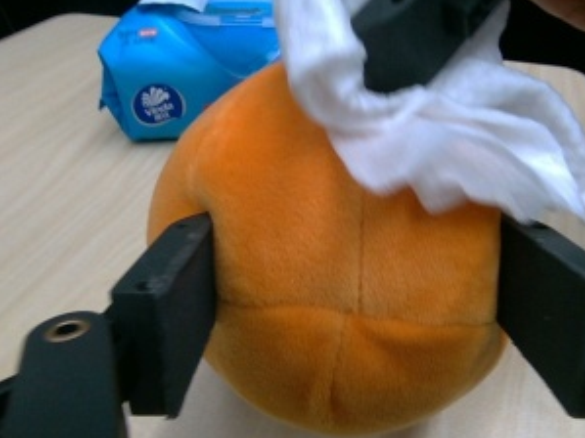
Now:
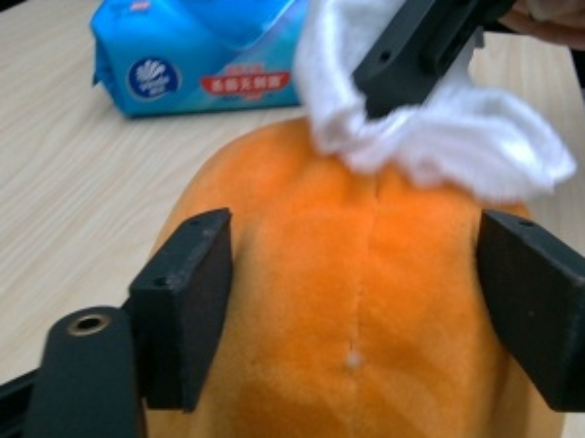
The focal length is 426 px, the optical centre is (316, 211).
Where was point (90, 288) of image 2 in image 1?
hidden
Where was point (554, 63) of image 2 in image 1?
[572, 92]
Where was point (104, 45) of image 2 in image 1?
[111, 71]
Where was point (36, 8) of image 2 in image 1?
[59, 26]
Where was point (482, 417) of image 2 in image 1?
out of view
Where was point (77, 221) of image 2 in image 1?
[71, 249]
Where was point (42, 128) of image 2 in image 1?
[49, 149]
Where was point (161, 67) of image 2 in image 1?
[166, 94]
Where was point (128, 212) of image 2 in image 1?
[122, 241]
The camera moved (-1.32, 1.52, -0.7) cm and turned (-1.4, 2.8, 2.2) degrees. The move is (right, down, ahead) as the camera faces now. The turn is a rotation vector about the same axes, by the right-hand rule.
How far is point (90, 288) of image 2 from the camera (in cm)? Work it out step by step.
Match in image 1: hidden, so can't triangulate
Depth ≈ 20.6 cm
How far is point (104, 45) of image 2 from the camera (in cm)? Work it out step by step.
Match in image 1: (111, 71)
Lens distortion: small
Corrected for the turn = (111, 71) rotated by (1.4, -2.8, -2.2) degrees = (77, 64)
Parallax in x = 77 − 104 = -27 px
Pixels from centre = 77 − 316 = -239 px
Depth = (focal length × move right − pixels from centre × move ahead) ÷ parallax = (426 × (-1.32) − (-239) × (-0.7)) ÷ (-27) = (-562.32 − 167.3) ÷ (-27) = -729.62 ÷ (-27) = 27.0 cm
